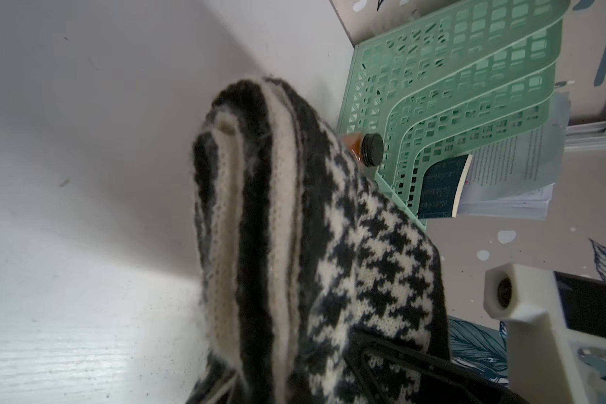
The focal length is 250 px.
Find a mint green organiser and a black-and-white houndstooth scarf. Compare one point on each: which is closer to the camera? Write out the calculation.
Mint green organiser: at (422, 73), depth ≈ 37.8 cm
Black-and-white houndstooth scarf: at (369, 283), depth ≈ 15.8 cm
Compare the depths: 15.8 < 37.8
Answer: black-and-white houndstooth scarf
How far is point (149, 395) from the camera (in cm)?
24.4
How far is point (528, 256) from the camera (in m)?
0.539
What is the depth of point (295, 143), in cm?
7.5
